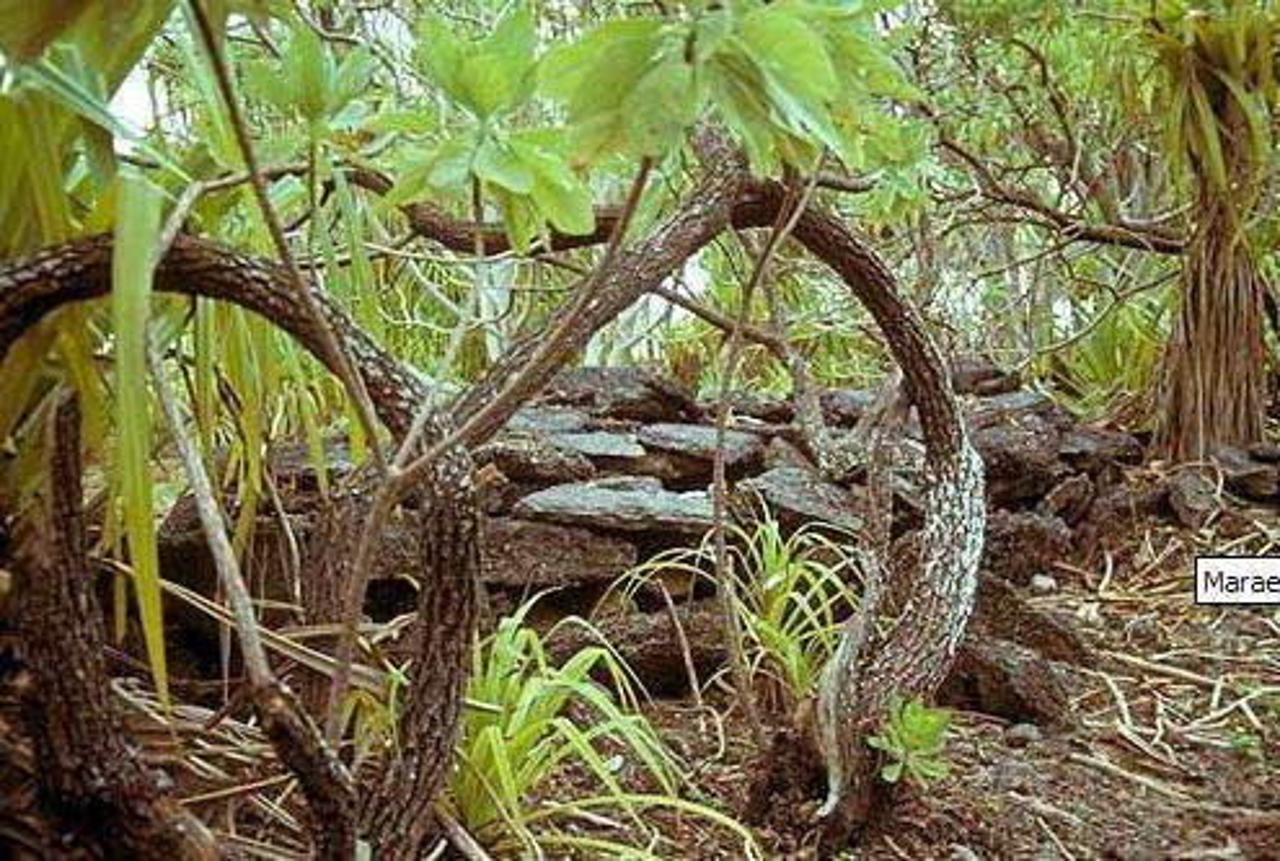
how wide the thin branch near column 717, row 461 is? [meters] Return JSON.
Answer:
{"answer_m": 0.02}
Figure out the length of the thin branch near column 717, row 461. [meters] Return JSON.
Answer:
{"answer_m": 1.08}
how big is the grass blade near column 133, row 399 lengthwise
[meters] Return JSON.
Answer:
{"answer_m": 0.75}
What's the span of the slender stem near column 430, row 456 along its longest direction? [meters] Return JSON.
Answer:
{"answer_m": 0.97}
